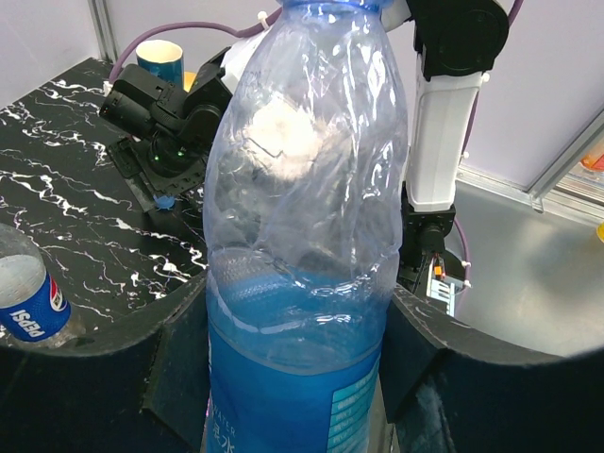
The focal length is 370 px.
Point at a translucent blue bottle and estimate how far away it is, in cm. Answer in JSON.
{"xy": [303, 226], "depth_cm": 9.0}
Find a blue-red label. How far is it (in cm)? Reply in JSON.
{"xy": [34, 320], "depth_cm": 35.4}
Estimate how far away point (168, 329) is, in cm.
8.4
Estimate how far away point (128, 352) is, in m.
0.065
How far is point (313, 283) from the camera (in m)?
0.092
